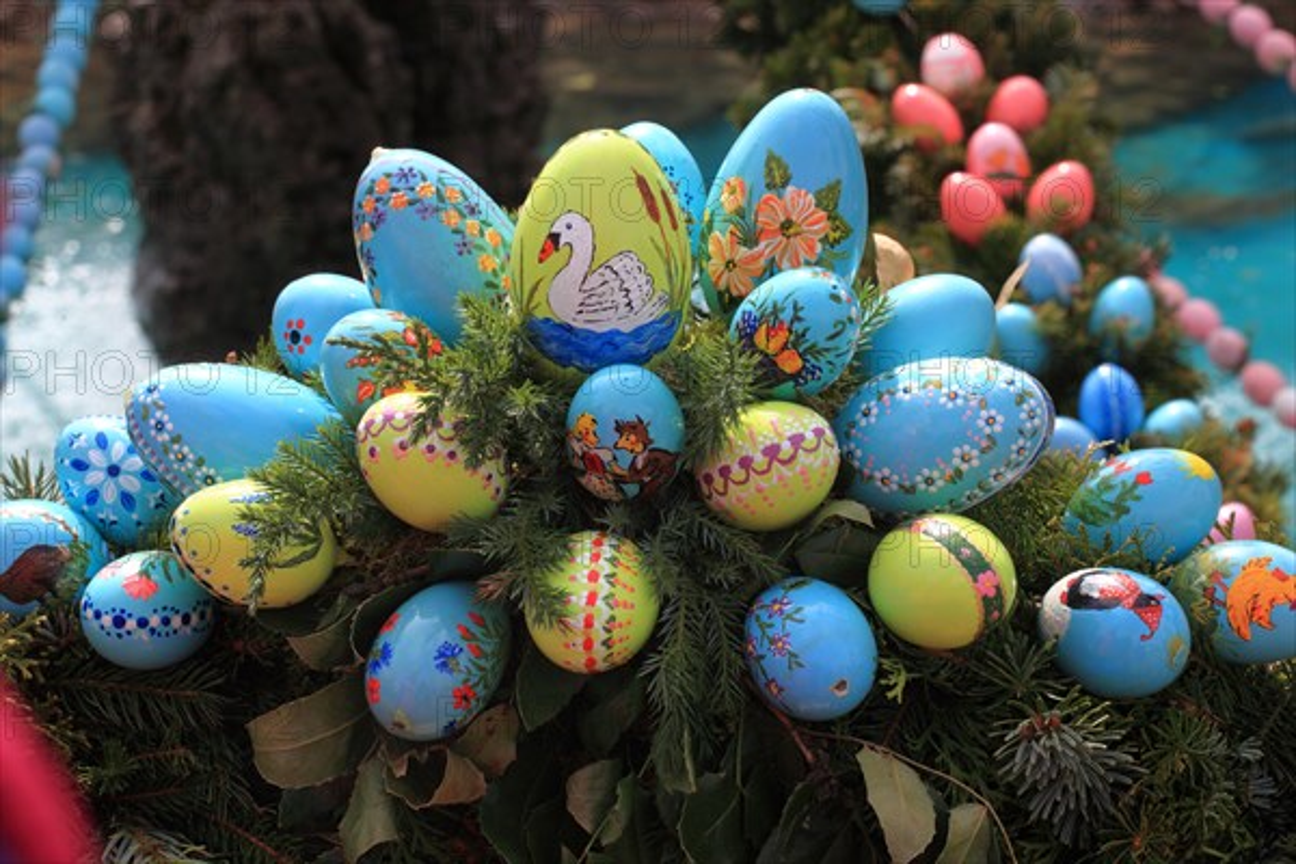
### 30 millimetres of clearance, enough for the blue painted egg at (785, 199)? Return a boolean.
False

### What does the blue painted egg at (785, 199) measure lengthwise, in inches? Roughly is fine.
4 inches.

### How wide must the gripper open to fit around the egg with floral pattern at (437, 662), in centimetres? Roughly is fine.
5 centimetres.

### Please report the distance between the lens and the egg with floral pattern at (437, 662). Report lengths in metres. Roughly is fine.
0.82 metres.

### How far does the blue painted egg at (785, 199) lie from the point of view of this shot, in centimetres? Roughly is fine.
90 centimetres.

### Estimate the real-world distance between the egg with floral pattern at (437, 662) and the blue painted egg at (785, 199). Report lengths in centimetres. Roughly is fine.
23 centimetres.

